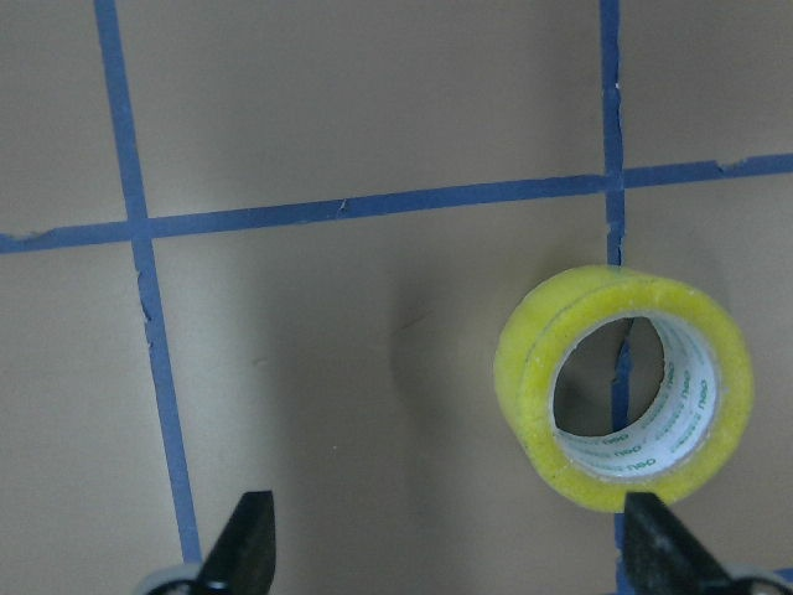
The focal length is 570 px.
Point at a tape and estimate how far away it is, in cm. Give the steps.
Location: (682, 440)
Opposite edges: (495, 359), (745, 423)
Apparent size = √((745 − 495)² + (423 − 359)²) = 258 px
Actual size ≈ 12.0 cm
Depth = focal length × actual size / apparent size = 570 × 12.0 / 258 = 26.5 cm
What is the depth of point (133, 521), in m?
0.310
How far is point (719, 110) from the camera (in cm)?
29.2
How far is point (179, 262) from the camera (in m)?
0.289
